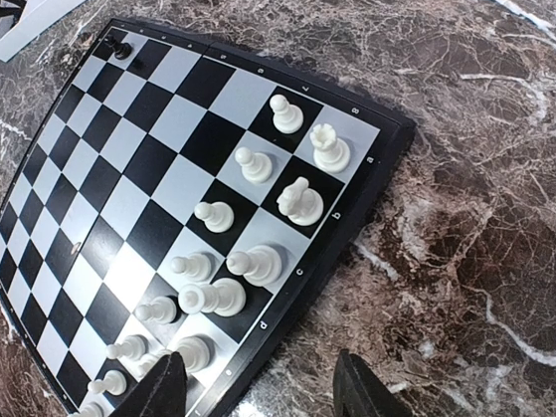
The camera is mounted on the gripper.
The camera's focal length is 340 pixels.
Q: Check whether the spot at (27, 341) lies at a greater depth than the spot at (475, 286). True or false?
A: true
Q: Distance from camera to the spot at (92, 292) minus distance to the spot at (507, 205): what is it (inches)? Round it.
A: 2
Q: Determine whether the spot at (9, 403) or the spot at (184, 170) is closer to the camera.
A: spot at (184, 170)
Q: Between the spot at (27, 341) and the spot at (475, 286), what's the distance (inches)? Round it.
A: 12
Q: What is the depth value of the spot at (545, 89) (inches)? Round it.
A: 6
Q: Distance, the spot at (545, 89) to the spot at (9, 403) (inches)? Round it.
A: 20
